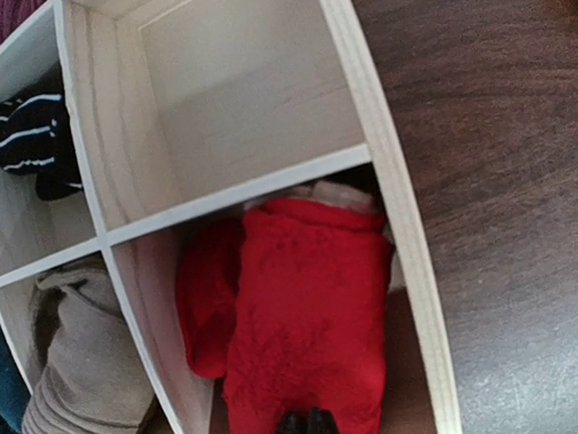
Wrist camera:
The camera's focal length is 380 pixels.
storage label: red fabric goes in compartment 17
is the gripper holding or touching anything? can't tell for sure, but its dark tip is right over the red fabric
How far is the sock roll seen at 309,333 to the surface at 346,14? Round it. 8 centimeters
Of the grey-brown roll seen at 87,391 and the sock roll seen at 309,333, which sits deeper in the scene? The grey-brown roll
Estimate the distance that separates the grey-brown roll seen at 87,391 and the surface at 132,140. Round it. 9 centimeters
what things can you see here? a divided wooden box, folded red fabric, a grey-brown fabric roll, black and white striped fabric, a dark wood-look surface
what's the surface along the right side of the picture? a dark wood-look surface
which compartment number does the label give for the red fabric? the label says the red fabric goes in compartment 17.
